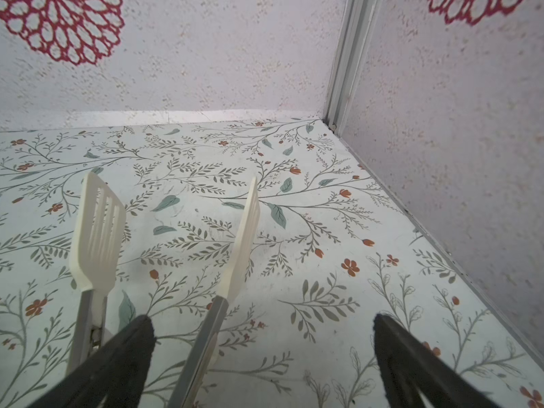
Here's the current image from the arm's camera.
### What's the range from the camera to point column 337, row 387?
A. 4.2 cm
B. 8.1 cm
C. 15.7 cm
C

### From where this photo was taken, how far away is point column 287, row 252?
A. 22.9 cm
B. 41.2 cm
A

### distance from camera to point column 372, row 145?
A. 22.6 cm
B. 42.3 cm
B

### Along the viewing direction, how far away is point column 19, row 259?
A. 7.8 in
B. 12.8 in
A

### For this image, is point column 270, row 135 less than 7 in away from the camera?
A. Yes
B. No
B

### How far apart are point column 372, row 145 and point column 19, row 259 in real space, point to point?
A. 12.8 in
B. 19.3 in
B

